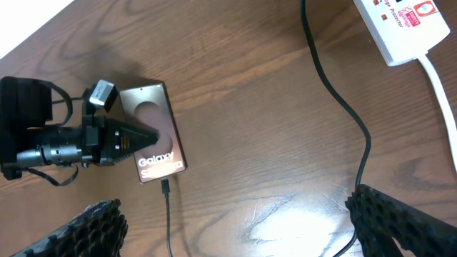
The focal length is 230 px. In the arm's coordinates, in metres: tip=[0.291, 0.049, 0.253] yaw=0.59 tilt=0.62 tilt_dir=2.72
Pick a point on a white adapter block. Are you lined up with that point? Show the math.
White adapter block: pixel (405, 22)
Going straight down, the gripper lands at: (290, 165)
Offset right in the picture ~ 0.140 m
Offset up in the picture ~ 0.176 m
Picture right, in the arm's axes = (cos(yaw), sin(yaw)) = (cos(0.59), sin(0.59)) = (0.831, 0.556)
Picture up, in the arm's axes = (-sin(yaw), cos(yaw)) = (-0.556, 0.831)
Move = offset right * picture right + offset up * picture up = 0.140 * (0.831, 0.556) + 0.176 * (-0.556, 0.831) = (0.018, 0.224) m
Goal = tip + move = (0.291, 0.049) + (0.018, 0.224) = (0.309, 0.273) m
Distance to move = sqrt(0.018**2 + 0.224**2) = 0.225 m
Lined up (within 0.02 m)? 0.225 >= 0.02, so no
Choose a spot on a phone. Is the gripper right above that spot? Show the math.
Phone: pixel (159, 159)
Going straight down, the gripper lands at: (290, 165)
Offset right in the picture ~ -0.218 m
Offset up in the picture ~ 0.003 m
Picture right, in the arm's axes = (cos(yaw), sin(yaw)) = (cos(0.59), sin(0.59)) = (0.831, 0.556)
Picture up, in the arm's axes = (-sin(yaw), cos(yaw)) = (-0.556, 0.831)
Move = offset right * picture right + offset up * picture up = -0.218 * (0.831, 0.556) + 0.003 * (-0.556, 0.831) = (-0.183, -0.119) m
Goal = tip + move = (0.291, 0.049) + (-0.183, -0.119) = (0.108, -0.070) m
Distance to move = sqrt((-0.183)**2 + (-0.119)**2) = 0.218 m
Lined up (within 0.02 m)? 0.218 >= 0.02, so no
